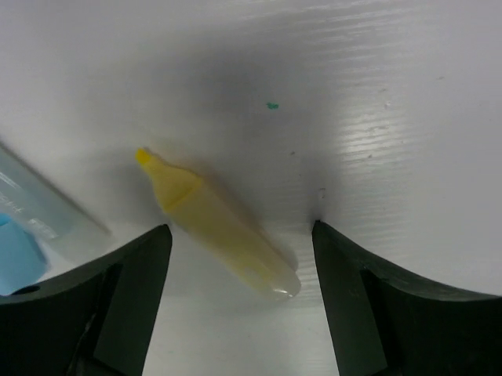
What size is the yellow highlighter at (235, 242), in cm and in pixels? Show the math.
Actual size ≈ 10.7 cm
Edges: (136, 154), (295, 295)
Size in the image = sqrt((295 - 136)^2 + (295 - 154)^2) = 213 px
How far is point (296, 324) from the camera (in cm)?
19.6
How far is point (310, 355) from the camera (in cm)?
21.4
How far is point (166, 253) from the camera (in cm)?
14.0
